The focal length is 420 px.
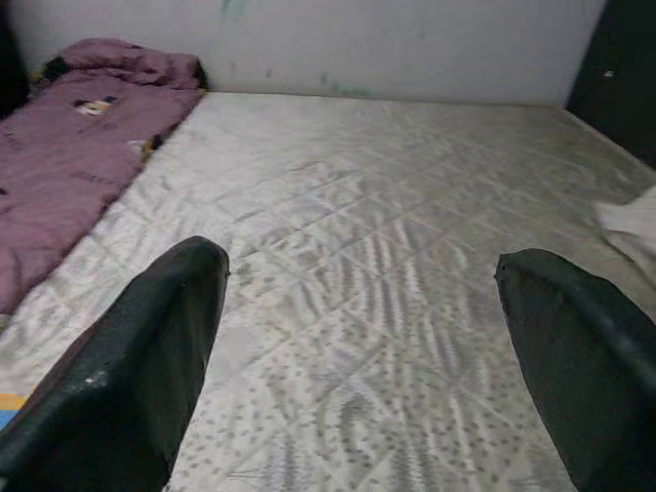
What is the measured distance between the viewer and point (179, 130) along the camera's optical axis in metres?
1.100

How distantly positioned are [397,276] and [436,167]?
430 mm

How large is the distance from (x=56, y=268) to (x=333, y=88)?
1014mm

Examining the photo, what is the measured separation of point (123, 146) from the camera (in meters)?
0.942

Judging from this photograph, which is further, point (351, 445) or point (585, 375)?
point (351, 445)

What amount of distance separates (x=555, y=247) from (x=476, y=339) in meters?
0.316

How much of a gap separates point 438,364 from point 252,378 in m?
0.242

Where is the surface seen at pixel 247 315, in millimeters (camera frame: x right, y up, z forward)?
(-120, -107, 600)

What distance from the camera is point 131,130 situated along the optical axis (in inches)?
39.75

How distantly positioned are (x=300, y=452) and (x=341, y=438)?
4.8cm

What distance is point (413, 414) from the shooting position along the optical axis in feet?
1.605

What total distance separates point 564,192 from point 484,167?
7.35 inches

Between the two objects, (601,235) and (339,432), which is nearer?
(339,432)

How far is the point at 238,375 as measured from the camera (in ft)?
1.707

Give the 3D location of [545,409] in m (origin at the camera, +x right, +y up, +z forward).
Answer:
(0.043, -0.034, 0.083)

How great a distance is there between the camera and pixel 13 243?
0.664m

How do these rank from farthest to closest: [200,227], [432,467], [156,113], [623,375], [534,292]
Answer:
[156,113], [200,227], [432,467], [534,292], [623,375]

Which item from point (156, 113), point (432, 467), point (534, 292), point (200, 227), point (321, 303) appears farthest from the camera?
point (156, 113)

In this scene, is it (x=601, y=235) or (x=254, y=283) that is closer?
(x=254, y=283)

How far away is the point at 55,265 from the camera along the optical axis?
66.1 cm

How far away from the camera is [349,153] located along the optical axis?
3.424 feet

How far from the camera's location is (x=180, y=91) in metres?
1.228

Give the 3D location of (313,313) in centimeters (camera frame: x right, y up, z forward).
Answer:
(-2.5, -10.6, 60.9)
